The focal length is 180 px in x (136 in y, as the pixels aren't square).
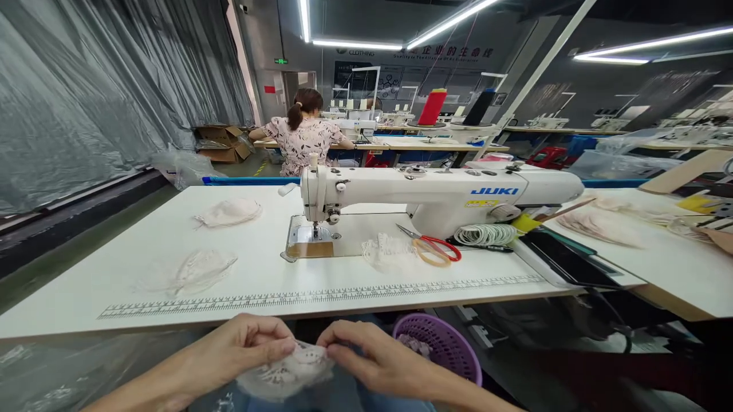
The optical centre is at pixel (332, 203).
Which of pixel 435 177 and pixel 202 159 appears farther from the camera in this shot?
pixel 202 159

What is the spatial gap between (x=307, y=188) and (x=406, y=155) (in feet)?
6.24

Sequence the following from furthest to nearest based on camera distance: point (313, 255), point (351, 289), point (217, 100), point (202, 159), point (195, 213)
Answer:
point (217, 100) → point (202, 159) → point (195, 213) → point (313, 255) → point (351, 289)

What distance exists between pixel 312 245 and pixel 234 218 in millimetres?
236

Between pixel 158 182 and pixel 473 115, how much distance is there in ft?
8.94

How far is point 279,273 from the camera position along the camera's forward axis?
338 mm

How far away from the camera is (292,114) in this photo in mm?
1000

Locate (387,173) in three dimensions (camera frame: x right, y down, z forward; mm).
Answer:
(99, -72, 320)

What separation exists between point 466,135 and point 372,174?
6.407 feet

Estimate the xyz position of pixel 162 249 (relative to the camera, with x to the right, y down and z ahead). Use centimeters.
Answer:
(-35.2, 12.6, 37.1)

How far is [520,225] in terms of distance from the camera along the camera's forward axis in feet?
1.25

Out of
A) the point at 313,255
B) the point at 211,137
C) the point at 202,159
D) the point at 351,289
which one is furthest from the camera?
the point at 211,137

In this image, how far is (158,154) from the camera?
1.87 metres

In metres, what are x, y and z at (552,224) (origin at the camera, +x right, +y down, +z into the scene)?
(0.665, 0.083, 0.540)

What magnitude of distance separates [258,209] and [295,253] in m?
0.22

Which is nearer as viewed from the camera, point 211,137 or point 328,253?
point 328,253

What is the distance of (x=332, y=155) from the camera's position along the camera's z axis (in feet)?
5.70

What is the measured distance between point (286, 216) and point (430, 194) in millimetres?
364

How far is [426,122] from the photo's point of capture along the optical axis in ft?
1.69

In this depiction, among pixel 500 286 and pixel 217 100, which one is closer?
pixel 500 286

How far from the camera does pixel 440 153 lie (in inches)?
71.95

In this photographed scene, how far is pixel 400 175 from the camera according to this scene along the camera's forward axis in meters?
0.32

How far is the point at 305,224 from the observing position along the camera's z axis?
1.556 feet
